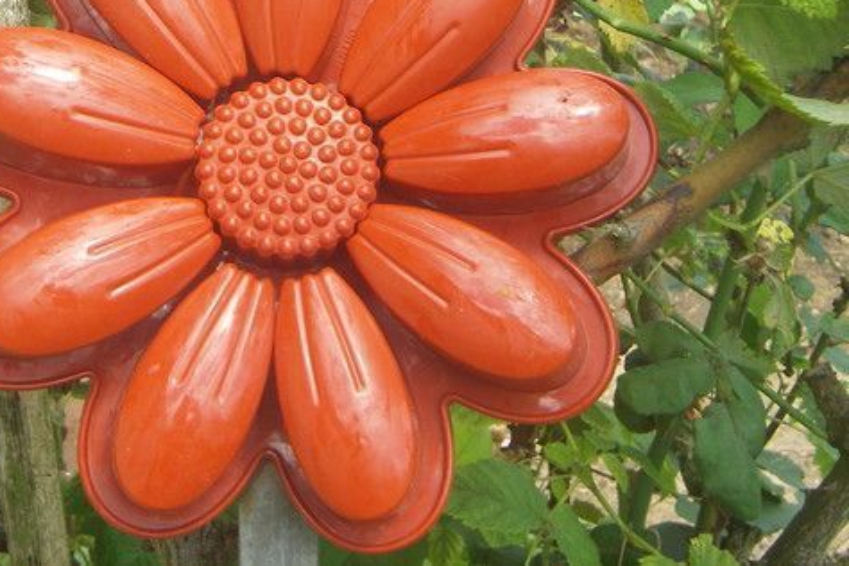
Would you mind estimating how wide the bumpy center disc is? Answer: 6.9 centimeters.
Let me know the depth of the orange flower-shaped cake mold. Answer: 80.0 centimeters.
